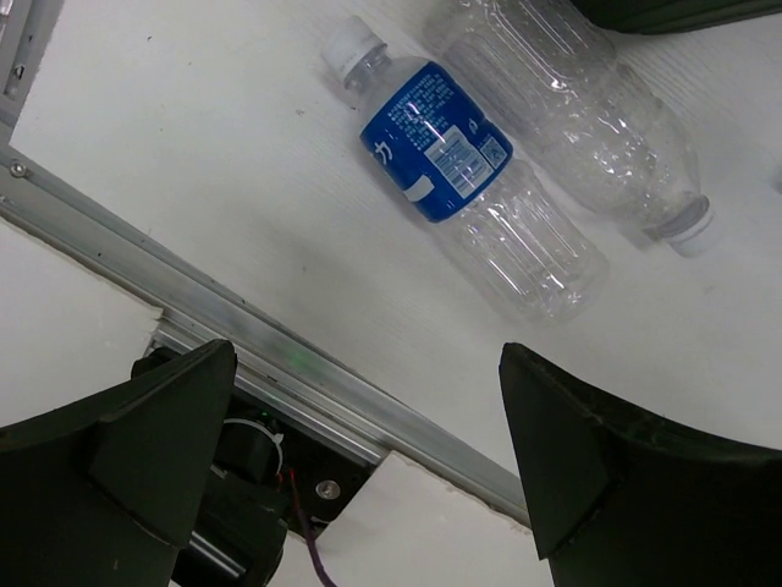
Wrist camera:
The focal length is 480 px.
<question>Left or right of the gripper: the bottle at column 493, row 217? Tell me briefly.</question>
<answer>Right, as far as I can tell.</answer>
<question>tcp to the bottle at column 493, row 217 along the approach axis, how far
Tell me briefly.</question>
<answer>Estimated 127 millimeters.</answer>
